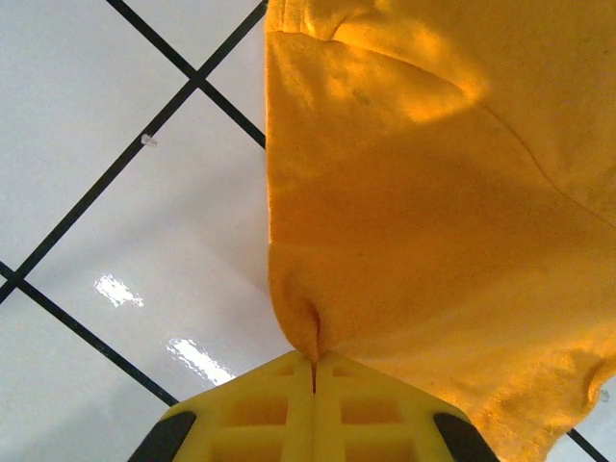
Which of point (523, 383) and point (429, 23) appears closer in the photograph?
point (429, 23)

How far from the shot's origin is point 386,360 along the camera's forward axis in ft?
0.460

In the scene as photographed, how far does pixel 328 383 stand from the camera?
7.5 cm

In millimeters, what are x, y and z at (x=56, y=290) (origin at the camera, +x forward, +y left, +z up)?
(141, 93, -21)

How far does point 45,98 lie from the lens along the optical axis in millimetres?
134

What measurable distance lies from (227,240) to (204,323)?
0.034 m

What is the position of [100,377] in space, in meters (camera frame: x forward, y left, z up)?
(0.146, 0.080, -0.056)

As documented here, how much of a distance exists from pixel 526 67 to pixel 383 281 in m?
0.096

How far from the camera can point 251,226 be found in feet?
0.477

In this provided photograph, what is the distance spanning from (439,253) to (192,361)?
0.104m

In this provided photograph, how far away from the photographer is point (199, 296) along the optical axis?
0.146 metres

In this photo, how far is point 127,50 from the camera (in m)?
0.135

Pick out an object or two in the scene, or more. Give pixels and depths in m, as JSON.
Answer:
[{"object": "orange cloth", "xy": [433, 192], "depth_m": 0.144}]

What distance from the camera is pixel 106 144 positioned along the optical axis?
0.451ft

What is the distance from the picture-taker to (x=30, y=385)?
144 mm

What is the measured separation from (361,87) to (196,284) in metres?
0.096
